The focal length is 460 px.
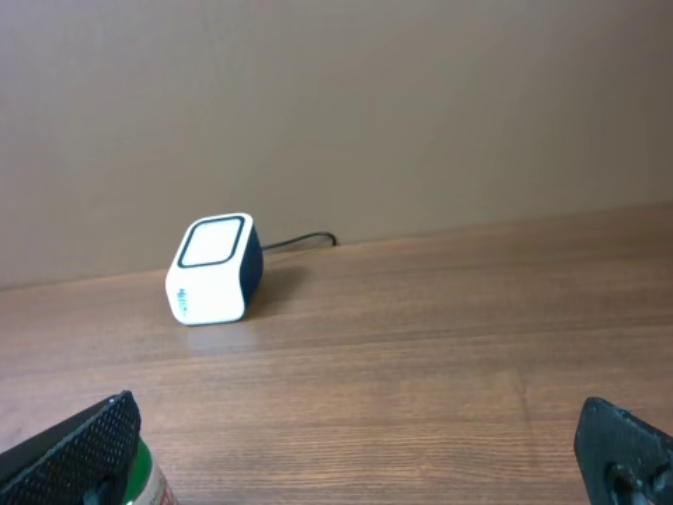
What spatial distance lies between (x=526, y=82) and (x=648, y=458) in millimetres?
536

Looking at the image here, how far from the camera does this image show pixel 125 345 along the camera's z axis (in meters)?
0.526

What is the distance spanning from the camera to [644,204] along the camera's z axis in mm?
564

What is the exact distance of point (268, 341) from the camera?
47.1 centimetres

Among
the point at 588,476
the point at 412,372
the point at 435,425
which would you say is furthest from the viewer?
the point at 412,372

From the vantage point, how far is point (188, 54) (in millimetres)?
563

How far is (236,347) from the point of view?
473mm

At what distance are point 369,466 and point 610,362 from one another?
20.1cm

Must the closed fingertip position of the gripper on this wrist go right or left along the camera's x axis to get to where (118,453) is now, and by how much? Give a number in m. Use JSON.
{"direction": "left", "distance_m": 0.046}

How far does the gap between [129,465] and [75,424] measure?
2.1 cm

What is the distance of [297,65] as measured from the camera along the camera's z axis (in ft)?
1.805

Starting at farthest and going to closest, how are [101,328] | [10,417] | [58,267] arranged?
1. [58,267]
2. [101,328]
3. [10,417]

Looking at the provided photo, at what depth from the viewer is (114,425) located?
88 mm

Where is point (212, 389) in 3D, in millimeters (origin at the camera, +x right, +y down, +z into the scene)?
(-112, 124, 419)

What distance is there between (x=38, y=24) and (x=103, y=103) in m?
0.110

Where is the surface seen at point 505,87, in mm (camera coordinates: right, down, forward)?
(201, -195, 527)

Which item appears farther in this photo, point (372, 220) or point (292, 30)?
point (372, 220)

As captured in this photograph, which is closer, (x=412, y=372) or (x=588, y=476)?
(x=588, y=476)

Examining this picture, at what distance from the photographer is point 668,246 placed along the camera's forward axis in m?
0.466

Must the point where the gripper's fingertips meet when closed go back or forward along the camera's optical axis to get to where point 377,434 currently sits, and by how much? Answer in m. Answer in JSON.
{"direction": "forward", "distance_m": 0.236}

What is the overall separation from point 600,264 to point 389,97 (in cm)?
30.7

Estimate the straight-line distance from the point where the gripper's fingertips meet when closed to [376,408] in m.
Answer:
0.273

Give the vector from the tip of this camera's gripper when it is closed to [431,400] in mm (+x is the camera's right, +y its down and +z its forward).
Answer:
(69, 79, 252)

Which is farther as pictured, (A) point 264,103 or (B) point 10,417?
(A) point 264,103

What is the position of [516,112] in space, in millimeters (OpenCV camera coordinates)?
(219, -169, 538)

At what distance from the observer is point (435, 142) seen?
56.9 centimetres

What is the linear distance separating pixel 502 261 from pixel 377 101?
0.801ft
